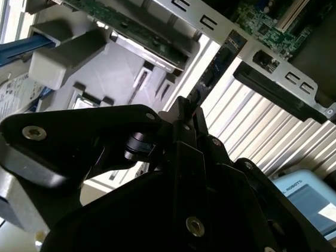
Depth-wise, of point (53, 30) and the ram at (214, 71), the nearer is the ram at (214, 71).
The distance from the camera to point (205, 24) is 16 centimeters.
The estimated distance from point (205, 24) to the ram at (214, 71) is 4 centimeters.
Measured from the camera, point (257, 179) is 11 centimeters away.
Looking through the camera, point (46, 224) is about 6 centimeters away.
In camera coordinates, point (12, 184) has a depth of 7 centimeters.
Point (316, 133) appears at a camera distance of 39 centimeters.
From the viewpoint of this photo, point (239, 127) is 39 centimeters away.
